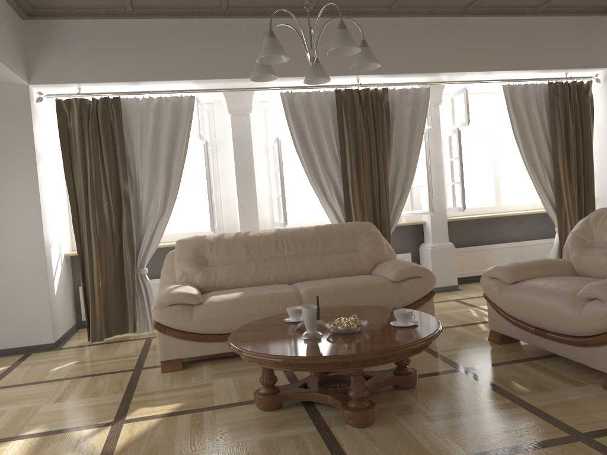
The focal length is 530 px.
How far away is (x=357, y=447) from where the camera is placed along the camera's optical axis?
7.52ft

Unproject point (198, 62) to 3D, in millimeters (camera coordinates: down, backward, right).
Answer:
(-1505, -4792, -959)

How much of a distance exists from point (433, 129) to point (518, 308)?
2987mm

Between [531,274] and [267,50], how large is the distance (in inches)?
89.6

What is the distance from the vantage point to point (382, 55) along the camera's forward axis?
515 cm

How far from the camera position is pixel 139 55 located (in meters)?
4.69

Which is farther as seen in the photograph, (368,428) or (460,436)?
(368,428)

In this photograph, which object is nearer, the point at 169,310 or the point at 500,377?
the point at 500,377

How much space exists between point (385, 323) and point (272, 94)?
11.4 feet

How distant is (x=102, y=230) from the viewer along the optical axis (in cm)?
475

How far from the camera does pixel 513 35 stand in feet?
17.8

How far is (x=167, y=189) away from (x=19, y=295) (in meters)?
1.56

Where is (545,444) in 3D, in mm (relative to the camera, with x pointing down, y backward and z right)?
(899, -2181, 1005)

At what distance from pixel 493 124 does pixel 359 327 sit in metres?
4.72

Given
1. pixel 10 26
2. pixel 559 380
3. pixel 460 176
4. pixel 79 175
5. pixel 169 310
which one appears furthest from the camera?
pixel 460 176

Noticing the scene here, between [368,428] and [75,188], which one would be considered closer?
[368,428]

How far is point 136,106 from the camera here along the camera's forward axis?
4.86 metres

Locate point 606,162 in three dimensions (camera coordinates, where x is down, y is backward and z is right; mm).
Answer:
(-727, -5833, 3358)

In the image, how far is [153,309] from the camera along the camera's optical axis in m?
3.59

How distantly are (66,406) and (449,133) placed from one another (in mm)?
4698

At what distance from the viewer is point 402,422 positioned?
2511 millimetres

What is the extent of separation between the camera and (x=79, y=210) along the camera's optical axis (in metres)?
4.75

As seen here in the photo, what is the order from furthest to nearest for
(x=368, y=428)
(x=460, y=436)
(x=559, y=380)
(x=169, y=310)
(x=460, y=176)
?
(x=460, y=176), (x=169, y=310), (x=559, y=380), (x=368, y=428), (x=460, y=436)
